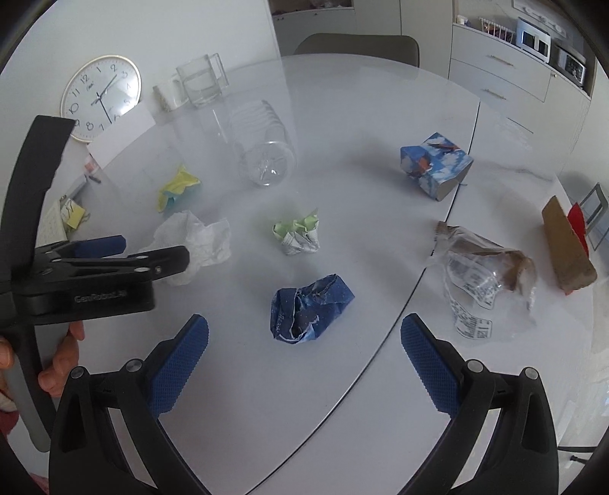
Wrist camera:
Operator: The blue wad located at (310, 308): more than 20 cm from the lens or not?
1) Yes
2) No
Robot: 2)
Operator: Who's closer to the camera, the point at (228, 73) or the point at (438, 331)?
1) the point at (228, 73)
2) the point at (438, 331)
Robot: 2)
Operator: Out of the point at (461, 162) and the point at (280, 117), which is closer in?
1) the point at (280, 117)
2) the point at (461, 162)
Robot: 2)
